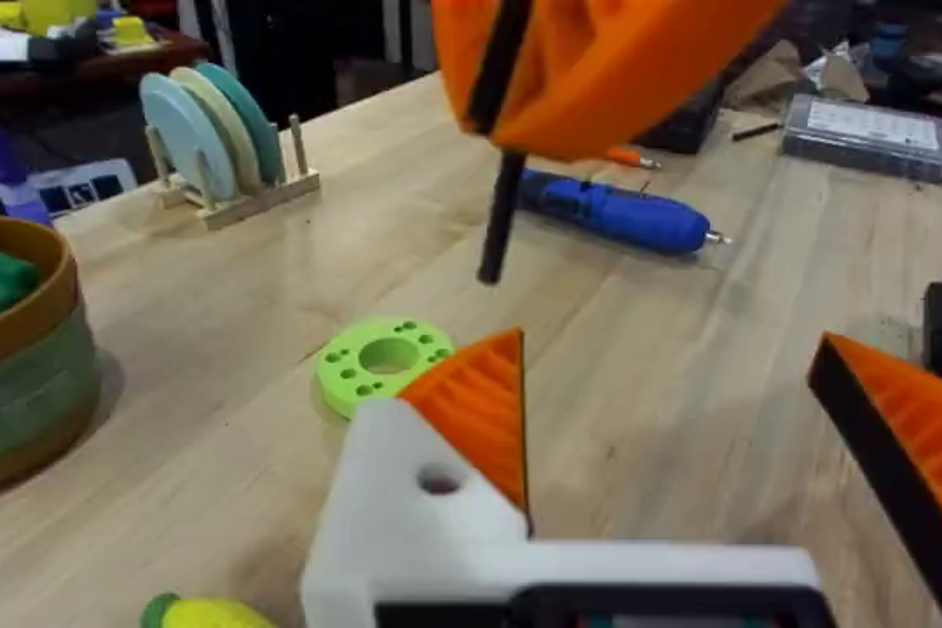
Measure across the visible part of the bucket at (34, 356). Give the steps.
Physical span ~ 13.9 cm
Edges: (35, 224), (35, 468)
Span in pixels = 468 - 224 = 244 px
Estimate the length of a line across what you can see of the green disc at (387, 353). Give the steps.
Physical span ~ 8.5 cm
Edges: (322, 385), (438, 329)
Span in pixels = sqrt((438 - 322)**2 + (385 - 329)**2) = 129 px
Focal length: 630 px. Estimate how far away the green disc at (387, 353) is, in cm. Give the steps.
Depth = focal length * physical span / span in pixels = 630 * 8.5 / 129 = 41.5 cm
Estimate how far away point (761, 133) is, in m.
0.856
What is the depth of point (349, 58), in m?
2.446
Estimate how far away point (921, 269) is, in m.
0.581
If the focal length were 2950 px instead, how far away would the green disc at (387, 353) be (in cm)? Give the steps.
Depth = focal length * physical span / span in pixels = 2950 * 8.5 / 129 = 194.4 cm
